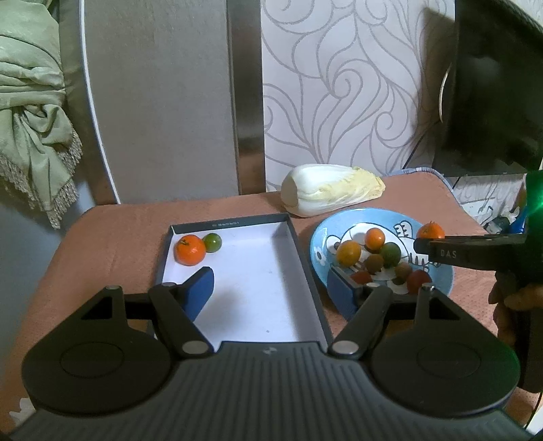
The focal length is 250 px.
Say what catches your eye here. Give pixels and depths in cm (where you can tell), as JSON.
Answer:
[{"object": "dark screen", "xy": [492, 85]}, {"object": "blue cartoon plate", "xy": [324, 244], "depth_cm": 34.0}, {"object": "white floor", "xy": [258, 292], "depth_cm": 29.2}, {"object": "green tomato", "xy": [213, 242], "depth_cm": 33.8}, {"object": "tangerine", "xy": [190, 250], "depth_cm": 31.1}, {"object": "green curtain", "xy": [31, 102]}]

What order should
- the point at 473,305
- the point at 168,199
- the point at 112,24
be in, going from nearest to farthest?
the point at 473,305
the point at 112,24
the point at 168,199

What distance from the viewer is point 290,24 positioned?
39.7 centimetres

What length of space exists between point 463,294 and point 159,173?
0.57 meters

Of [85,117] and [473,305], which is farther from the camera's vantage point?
[85,117]

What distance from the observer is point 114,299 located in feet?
0.25

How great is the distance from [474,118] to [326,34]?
45.3 centimetres

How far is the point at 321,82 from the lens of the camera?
0.48m

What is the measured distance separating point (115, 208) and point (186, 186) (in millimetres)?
161

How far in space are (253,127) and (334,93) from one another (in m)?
0.20

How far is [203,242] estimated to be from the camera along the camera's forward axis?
336 millimetres

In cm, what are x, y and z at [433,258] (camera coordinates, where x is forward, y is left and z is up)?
(20.4, -15.5, -4.3)

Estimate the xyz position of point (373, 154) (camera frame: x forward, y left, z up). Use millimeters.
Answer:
(600, -260, 151)

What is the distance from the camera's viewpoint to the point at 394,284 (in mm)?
288

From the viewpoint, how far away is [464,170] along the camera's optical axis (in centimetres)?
58.5

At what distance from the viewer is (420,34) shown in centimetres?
42.4

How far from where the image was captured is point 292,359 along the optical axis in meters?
0.06

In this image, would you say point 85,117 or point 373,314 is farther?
point 85,117
